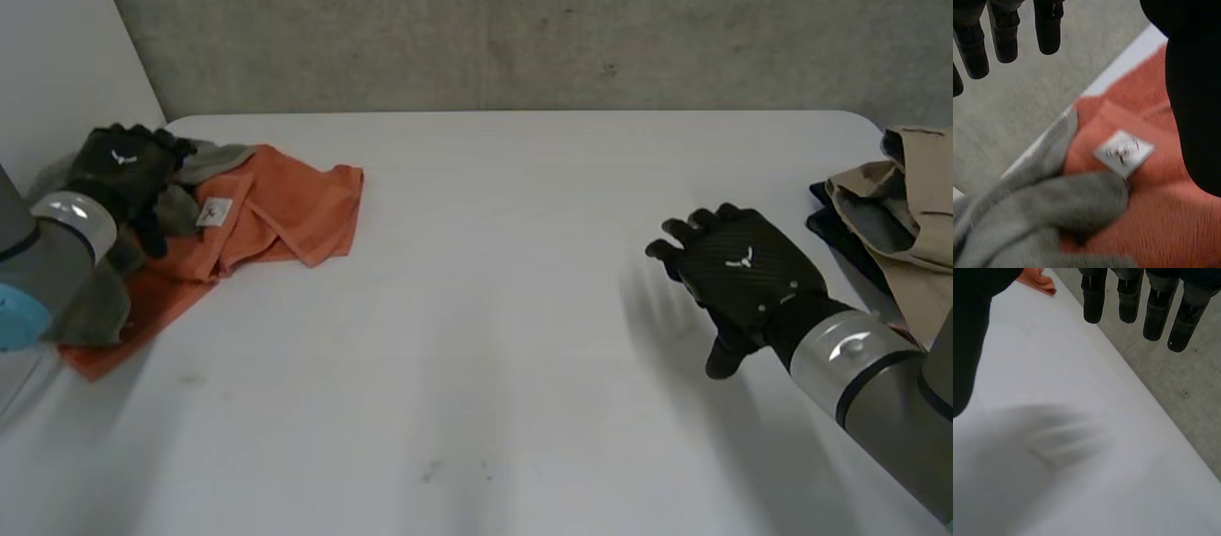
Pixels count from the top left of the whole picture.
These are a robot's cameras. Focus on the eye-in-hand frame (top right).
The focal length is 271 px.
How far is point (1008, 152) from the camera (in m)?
0.543
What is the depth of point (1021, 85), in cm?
51.5
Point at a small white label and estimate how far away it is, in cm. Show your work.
Position in the image: (1124, 152)
Opposite edges: (1109, 168), (1135, 137)
Size in pixels = sqrt((1135 - 1109)**2 + (168 - 137)**2) = 40 px
Physical size ~ 3.4 cm
Depth = focal length * physical size / size in pixels = 271 * 3.4 / 40 = 23.0 cm
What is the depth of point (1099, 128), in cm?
26.0
